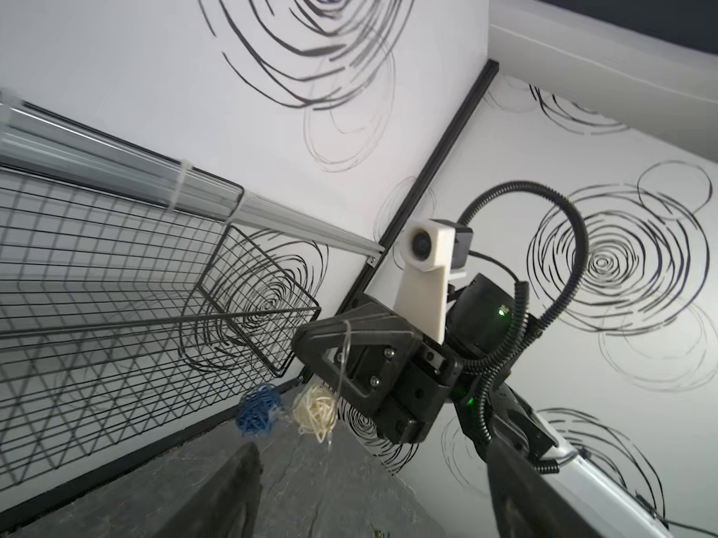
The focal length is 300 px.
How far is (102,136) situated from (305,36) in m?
0.23

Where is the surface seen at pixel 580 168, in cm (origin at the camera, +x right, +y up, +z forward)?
(50.8, 21.5, 66.6)

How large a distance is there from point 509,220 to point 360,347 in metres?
0.65

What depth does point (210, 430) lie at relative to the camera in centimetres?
58.7

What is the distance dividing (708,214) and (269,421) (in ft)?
2.85

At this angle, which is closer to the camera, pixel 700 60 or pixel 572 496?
pixel 572 496

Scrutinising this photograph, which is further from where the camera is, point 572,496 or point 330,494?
point 330,494

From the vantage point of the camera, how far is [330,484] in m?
0.62

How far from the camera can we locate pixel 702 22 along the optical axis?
1516 mm

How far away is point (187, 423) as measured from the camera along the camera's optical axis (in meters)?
0.57

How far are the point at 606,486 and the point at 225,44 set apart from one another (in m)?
0.48

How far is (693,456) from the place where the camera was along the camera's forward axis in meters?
0.56

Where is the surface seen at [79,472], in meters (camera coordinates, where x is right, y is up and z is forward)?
(-0.384, -0.263, 0.430)

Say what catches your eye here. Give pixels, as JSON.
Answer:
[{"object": "string lights", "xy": [316, 413]}]

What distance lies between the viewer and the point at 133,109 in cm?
26.1

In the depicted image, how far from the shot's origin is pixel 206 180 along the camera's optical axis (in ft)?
1.00

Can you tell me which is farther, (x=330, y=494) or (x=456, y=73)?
(x=456, y=73)

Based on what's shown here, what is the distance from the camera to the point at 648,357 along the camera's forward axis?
59.5 centimetres
